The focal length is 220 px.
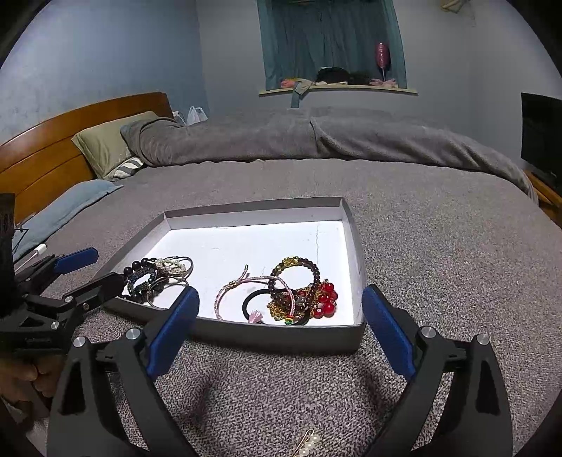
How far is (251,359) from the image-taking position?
0.444 ft

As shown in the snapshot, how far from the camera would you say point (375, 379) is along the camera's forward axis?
0.348 feet

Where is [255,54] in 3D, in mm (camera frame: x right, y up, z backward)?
(-237, 1838, -1693)

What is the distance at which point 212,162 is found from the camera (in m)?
0.76

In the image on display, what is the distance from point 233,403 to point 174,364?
0.196 feet

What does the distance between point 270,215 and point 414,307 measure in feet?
0.70

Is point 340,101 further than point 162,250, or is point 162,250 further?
point 340,101

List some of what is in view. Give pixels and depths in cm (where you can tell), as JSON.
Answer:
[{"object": "tray", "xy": [281, 339], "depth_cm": 13.1}, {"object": "bed", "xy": [439, 253], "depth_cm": 19.4}, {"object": "window", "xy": [334, 39]}]

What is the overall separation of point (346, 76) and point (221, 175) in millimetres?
1969

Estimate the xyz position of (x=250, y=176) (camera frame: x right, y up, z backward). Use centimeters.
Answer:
(-7.2, 14.0, -54.3)

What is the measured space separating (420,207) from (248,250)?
273mm

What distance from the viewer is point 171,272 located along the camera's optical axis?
0.728 feet

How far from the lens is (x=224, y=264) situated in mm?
243

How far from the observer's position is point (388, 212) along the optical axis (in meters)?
0.29

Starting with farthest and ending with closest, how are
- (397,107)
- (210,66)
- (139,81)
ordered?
(210,66)
(397,107)
(139,81)

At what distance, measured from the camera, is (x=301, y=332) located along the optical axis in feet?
0.40

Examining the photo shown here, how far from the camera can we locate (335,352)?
0.13 metres

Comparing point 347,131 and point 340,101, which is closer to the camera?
point 347,131
